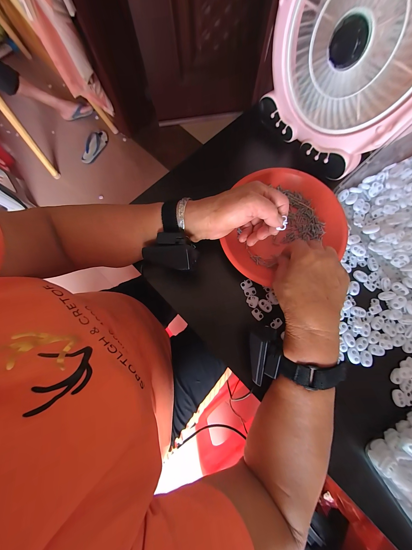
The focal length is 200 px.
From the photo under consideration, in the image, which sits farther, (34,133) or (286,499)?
(34,133)

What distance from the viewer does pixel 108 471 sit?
0.157 m

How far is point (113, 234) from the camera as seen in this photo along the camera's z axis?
0.866 ft

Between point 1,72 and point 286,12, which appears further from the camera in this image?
point 1,72

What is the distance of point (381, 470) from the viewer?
0.229 metres

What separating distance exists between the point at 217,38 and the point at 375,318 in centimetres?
140.0

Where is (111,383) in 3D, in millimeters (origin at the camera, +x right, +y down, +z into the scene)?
(-97, 113, 203)

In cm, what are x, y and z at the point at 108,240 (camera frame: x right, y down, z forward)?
(-12.9, -4.5, 26.8)

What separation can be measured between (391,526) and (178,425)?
0.308 meters

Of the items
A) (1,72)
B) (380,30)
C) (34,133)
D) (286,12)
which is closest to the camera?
(380,30)

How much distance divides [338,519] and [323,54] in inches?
34.76

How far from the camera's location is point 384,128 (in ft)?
0.833

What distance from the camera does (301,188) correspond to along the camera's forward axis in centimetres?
33.0

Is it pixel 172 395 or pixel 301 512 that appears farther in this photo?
pixel 172 395

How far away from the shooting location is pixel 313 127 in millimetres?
322

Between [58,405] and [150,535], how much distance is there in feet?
0.401

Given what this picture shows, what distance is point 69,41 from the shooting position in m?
0.791

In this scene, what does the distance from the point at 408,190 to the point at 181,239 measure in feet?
1.177

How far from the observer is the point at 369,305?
0.986 feet

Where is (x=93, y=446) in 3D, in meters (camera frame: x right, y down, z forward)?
(-0.094, 0.144, 0.164)

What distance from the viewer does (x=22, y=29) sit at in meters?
1.286

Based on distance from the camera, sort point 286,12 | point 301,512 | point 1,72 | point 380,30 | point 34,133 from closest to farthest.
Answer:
point 301,512 → point 380,30 → point 286,12 → point 1,72 → point 34,133

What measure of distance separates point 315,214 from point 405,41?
0.766 feet
